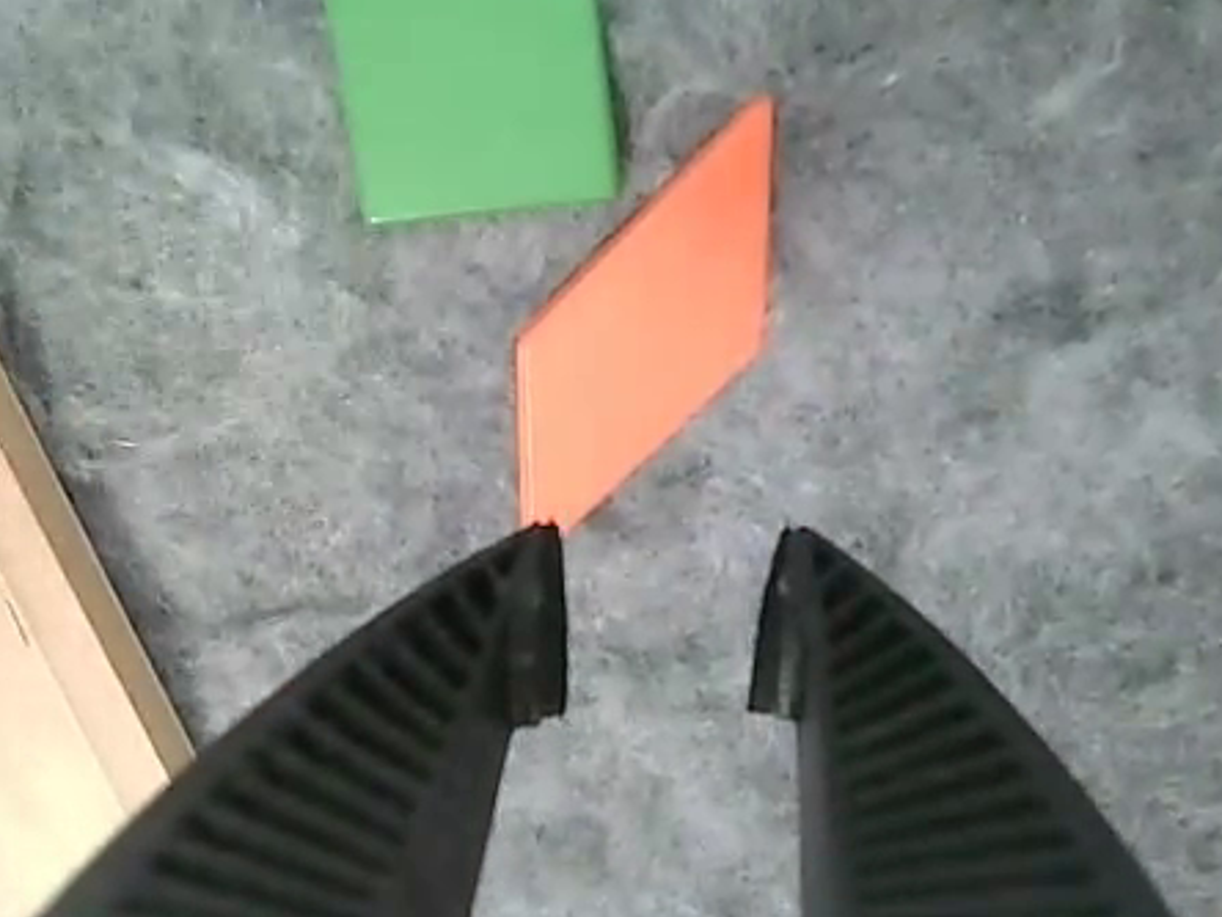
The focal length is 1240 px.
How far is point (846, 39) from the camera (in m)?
0.172
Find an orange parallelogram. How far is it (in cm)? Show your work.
Pixel: (650, 329)
Edges: (595, 255), (722, 386)
Apparent span = √((722 − 595)² + (386 − 255)²) = 182 px
Physical span ≈ 2.6 cm
Distance = focal length × physical span / apparent span = 1240 × 2.6 / 182 = 17.7 cm
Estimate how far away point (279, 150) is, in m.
0.179
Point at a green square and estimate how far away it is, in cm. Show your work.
Pixel: (466, 39)
Edges: (342, 90), (604, 61)
Apparent span = √((604 − 342)² + (90 − 61)²) = 264 px
Physical span ≈ 3.6 cm
Distance = focal length × physical span / apparent span = 1240 × 3.6 / 264 = 16.9 cm
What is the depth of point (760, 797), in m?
0.198
